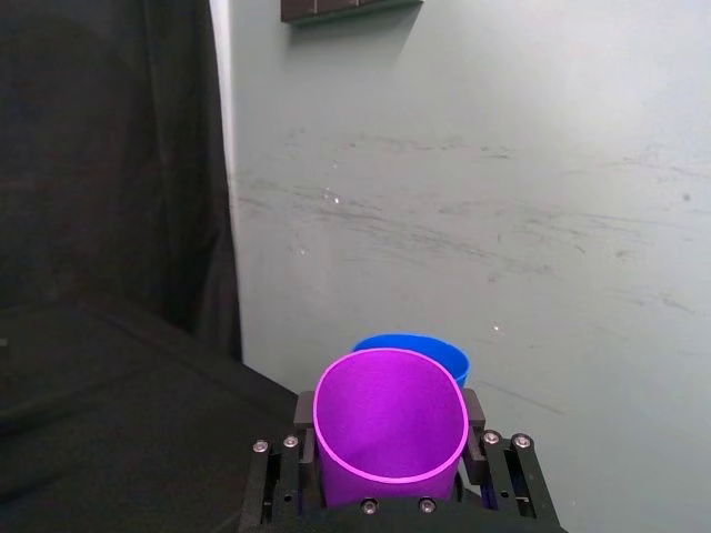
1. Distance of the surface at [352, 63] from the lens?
about 27.9 inches
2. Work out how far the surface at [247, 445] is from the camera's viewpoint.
about 16.6 inches
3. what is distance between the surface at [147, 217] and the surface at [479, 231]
about 24.8 inches
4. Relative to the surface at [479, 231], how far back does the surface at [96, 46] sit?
about 4.1 inches
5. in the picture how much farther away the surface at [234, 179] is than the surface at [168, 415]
about 20.6 inches
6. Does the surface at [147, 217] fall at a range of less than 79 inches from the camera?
yes
